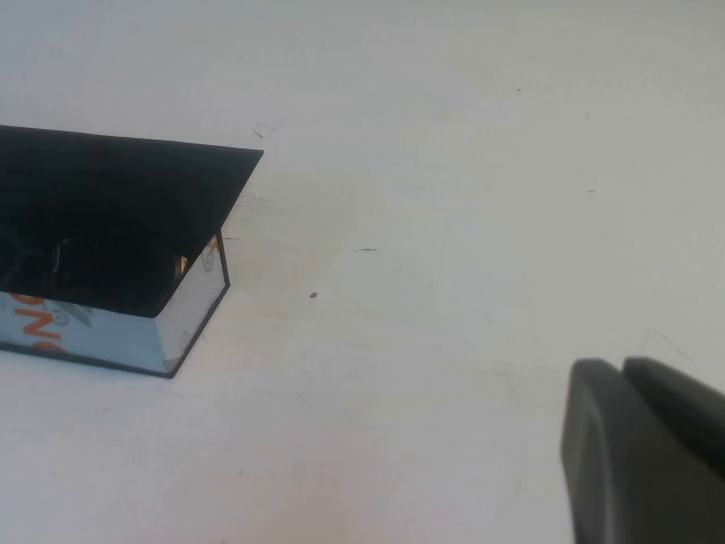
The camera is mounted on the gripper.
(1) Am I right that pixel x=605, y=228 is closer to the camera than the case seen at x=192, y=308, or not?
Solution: no
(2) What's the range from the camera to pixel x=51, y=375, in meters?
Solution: I'd estimate 0.310 meters.
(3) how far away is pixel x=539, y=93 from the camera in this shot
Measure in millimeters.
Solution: It's 520 millimeters away.
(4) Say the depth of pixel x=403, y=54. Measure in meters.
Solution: About 0.593 meters from the camera.
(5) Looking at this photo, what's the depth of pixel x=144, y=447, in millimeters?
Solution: Pixel x=144, y=447 sits about 276 millimeters away.
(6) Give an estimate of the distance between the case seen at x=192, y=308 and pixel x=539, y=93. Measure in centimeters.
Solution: Straight line: 33.4 centimeters.
